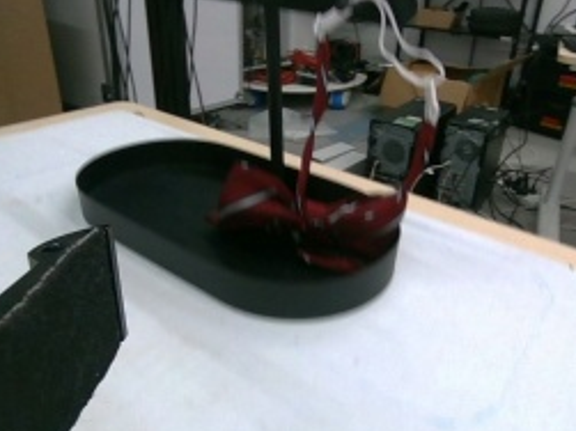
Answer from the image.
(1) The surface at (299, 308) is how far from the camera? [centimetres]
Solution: It's 31.2 centimetres away.
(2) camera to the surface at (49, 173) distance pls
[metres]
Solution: About 0.513 metres.
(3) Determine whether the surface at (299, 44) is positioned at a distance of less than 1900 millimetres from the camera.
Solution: no
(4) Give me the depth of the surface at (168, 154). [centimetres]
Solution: Roughly 51.9 centimetres.
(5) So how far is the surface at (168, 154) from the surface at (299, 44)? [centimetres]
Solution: 308.0 centimetres or so.
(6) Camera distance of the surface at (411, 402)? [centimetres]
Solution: Roughly 26.0 centimetres from the viewpoint.
